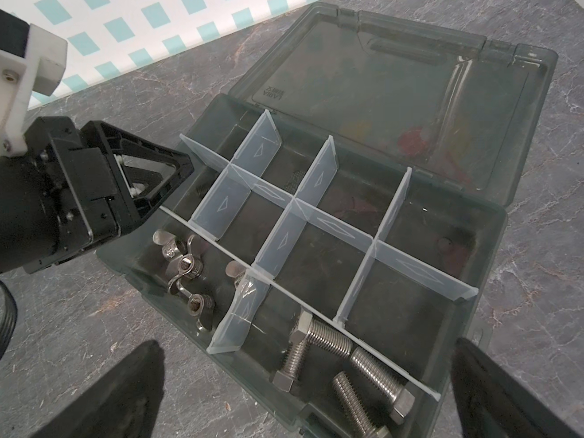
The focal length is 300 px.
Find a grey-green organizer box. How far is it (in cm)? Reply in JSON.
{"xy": [360, 151], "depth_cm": 26.6}
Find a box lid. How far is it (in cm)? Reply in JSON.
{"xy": [434, 94], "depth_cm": 32.9}
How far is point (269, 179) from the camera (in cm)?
32.4
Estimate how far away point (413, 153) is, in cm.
30.5
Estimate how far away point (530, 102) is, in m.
0.29
